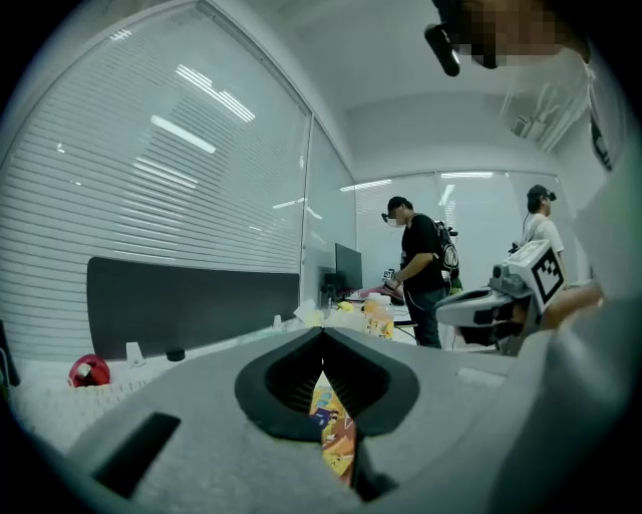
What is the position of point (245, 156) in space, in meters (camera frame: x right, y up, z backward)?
(-0.333, 0.431, -0.557)

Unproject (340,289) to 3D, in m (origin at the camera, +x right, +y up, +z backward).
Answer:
(0.138, -0.250, -1.038)

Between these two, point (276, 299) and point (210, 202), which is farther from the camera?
point (276, 299)

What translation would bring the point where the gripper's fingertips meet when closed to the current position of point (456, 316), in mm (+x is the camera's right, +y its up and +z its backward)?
(161, -25, -33)

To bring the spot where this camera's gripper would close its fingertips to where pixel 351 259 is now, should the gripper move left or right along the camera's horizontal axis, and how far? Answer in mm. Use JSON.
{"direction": "right", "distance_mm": 260}

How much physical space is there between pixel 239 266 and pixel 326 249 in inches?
31.80

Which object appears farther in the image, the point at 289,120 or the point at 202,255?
the point at 289,120

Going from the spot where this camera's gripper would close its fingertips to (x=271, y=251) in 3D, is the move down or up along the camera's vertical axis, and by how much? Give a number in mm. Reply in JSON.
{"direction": "up", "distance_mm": 65}

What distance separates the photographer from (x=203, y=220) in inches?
16.37

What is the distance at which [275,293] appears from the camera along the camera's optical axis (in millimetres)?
661

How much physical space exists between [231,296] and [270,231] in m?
0.348

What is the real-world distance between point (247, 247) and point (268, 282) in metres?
0.173

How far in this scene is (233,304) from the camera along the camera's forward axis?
1.554ft

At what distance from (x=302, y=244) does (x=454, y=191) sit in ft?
7.369

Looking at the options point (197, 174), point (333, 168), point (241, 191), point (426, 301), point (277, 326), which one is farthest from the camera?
point (333, 168)

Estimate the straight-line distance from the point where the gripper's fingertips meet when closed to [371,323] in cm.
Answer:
38.4

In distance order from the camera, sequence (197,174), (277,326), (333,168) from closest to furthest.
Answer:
(197,174) < (277,326) < (333,168)

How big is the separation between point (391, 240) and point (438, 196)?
3.079ft

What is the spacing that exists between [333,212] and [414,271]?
89.4 cm

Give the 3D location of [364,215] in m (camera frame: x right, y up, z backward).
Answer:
(0.649, 0.575, -2.162)

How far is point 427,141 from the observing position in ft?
5.700

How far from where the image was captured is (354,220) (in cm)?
211.6

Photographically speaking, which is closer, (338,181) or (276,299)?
(276,299)

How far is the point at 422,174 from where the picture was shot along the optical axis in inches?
72.14

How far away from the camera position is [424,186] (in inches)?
71.33

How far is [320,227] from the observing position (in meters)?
1.174

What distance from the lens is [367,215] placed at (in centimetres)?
214.2
